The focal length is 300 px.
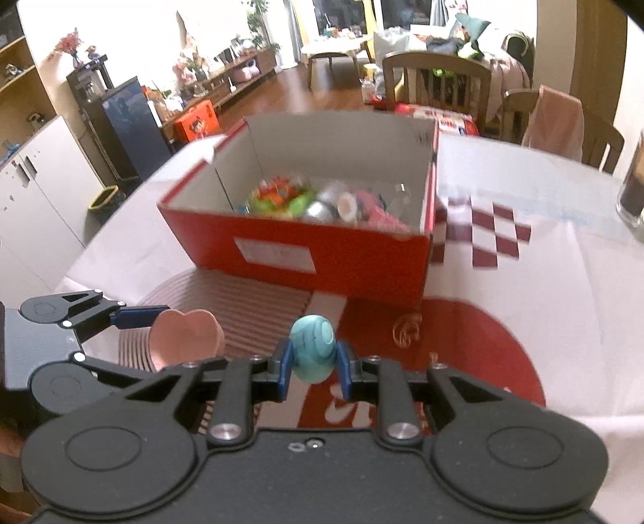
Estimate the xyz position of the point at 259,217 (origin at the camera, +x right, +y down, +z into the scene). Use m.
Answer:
(-0.047, -0.048, 0.244)

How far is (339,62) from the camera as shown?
3514mm

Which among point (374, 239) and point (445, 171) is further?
point (445, 171)

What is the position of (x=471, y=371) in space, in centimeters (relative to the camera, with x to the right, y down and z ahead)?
(14.0, 8.5, 23.5)

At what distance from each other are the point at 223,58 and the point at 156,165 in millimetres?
1896

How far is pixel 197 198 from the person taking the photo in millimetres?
350

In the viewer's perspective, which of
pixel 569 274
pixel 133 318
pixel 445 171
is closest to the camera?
pixel 133 318

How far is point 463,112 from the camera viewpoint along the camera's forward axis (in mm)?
1379

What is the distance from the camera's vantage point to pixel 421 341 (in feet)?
0.869

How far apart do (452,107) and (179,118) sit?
2307 millimetres

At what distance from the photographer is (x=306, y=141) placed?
41.1cm

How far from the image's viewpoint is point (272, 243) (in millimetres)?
272

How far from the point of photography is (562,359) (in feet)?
0.709

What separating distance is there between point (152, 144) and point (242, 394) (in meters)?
2.693

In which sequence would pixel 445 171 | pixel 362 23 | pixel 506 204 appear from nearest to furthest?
1. pixel 506 204
2. pixel 445 171
3. pixel 362 23

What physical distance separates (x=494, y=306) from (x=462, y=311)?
38 mm

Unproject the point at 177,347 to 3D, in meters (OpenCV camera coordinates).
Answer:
(-0.113, 0.058, 0.221)

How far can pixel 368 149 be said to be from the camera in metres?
0.386

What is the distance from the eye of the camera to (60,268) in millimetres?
1494

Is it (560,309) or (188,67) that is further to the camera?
(188,67)

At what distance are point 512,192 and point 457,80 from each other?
138.5cm

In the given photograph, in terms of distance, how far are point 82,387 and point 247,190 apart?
387mm

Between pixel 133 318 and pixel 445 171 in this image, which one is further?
pixel 445 171
